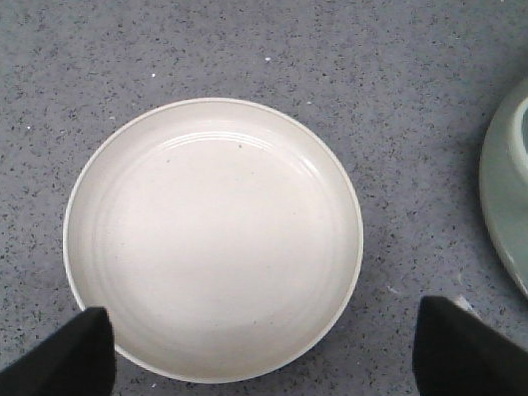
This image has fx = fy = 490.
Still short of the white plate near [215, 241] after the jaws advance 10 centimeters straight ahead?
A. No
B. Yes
B
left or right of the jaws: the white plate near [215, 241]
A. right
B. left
B
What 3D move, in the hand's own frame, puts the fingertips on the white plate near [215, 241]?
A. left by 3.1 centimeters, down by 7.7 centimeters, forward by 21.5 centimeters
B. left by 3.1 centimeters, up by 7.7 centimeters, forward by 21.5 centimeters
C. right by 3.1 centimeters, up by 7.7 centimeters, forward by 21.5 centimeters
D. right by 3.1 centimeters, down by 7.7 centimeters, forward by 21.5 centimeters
A
